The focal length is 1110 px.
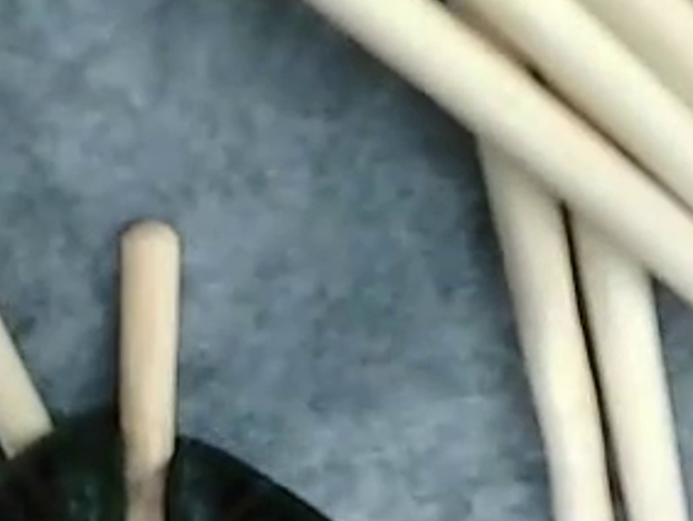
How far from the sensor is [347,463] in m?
0.130

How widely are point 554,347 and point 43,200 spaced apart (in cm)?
5.5

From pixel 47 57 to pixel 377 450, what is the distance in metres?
0.058

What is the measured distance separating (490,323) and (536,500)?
0.082ft

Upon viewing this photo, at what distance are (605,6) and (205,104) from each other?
3.7 cm

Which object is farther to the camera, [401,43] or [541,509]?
[541,509]

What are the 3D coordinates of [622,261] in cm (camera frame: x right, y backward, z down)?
(2.7, -11.6, 0.0)

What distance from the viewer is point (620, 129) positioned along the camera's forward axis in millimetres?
105

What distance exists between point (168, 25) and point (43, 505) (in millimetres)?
47

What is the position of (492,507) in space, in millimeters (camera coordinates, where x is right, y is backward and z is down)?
(17, -135, 29)

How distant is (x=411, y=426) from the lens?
0.128 metres

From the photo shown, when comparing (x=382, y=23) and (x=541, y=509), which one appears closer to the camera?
(x=382, y=23)

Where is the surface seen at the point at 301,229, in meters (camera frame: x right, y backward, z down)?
(-0.005, -0.115, -0.003)

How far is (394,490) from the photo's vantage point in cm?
13.2

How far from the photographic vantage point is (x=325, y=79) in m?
0.108

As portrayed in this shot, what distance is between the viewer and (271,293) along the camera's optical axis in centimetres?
11.9

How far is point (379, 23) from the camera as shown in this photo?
0.097 meters

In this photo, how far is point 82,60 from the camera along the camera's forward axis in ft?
0.342

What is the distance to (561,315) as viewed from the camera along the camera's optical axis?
119 millimetres
